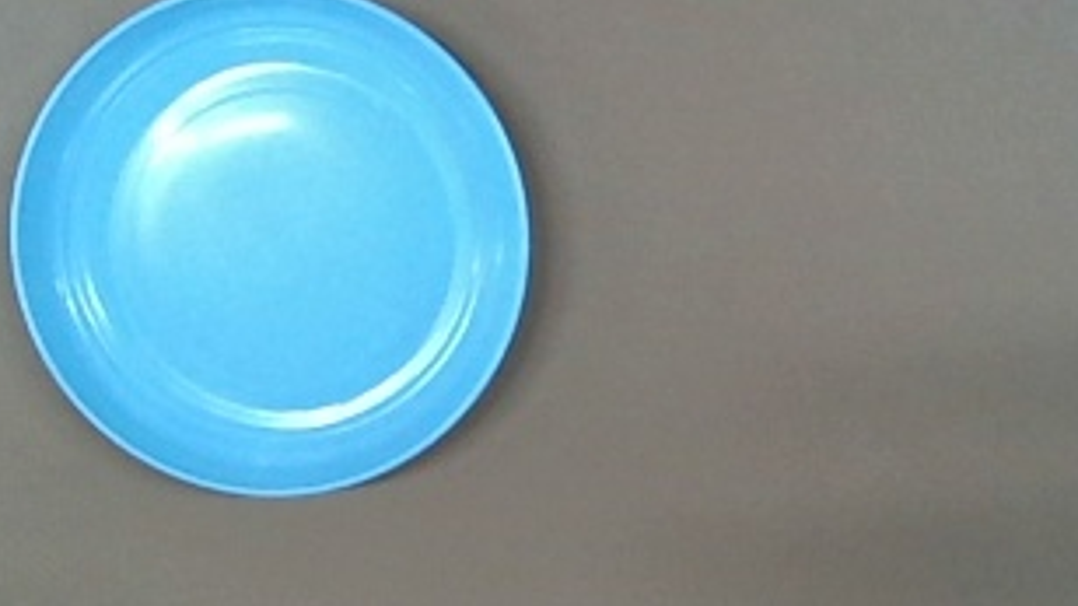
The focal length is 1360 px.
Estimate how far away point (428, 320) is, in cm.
54.3
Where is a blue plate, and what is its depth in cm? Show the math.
Location: (271, 225)
Edge pixels: (12, 238), (526, 238)
Apparent size = 526 - 12 = 514 px
Real size ≈ 20.0 cm
Distance = focal length × real size / apparent size = 1360 × 20.0 / 514 = 52.9 cm
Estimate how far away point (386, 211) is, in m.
0.539
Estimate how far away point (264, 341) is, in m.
0.544
